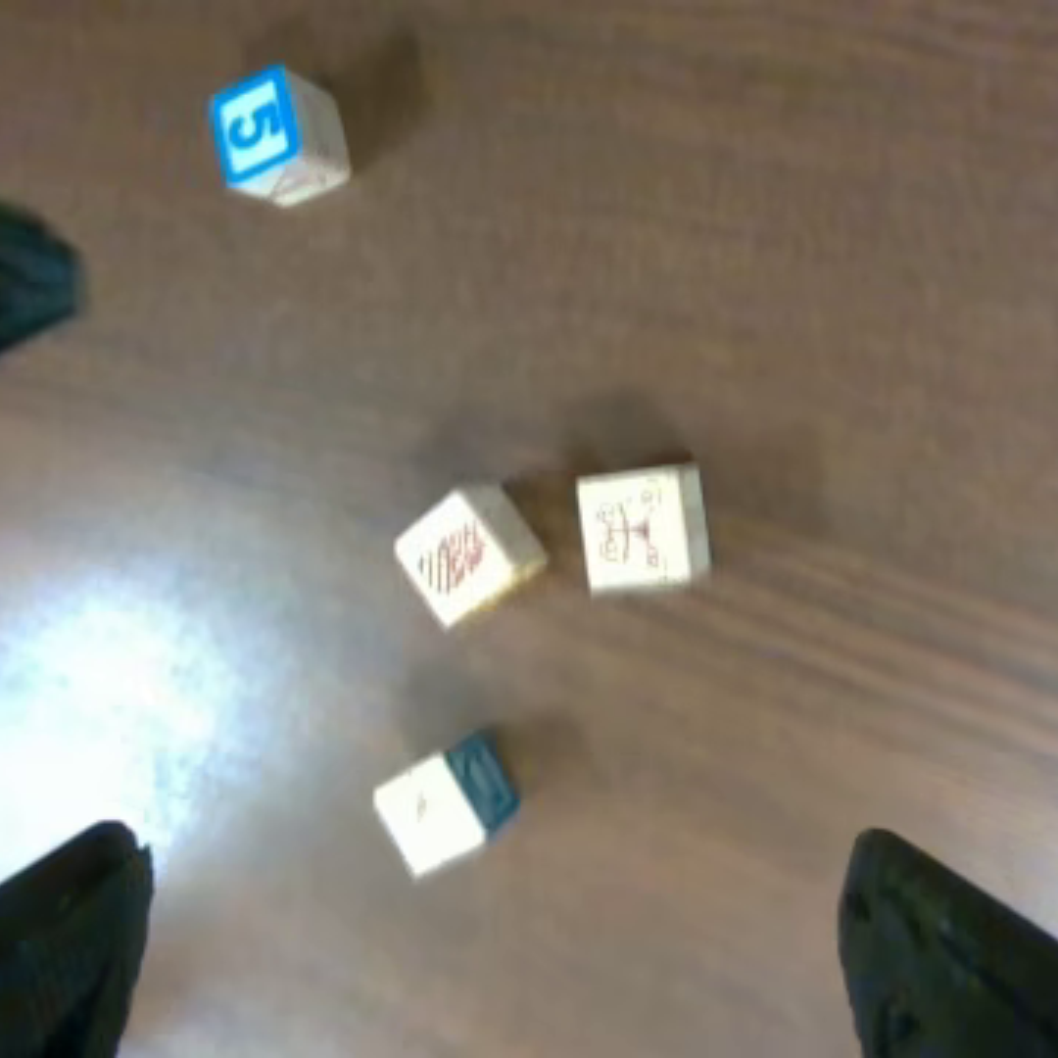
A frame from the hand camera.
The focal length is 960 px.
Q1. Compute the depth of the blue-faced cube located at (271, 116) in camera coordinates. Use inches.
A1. It's about 11.8 inches away.

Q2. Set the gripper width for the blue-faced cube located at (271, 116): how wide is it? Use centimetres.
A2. Around 4.0 centimetres across.

